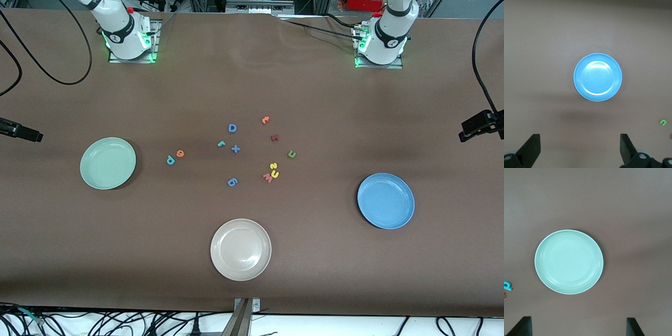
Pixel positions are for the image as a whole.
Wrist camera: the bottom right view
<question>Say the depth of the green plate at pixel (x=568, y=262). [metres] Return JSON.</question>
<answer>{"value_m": 0.487}</answer>
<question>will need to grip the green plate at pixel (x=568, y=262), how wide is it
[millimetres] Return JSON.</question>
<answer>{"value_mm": 200}</answer>
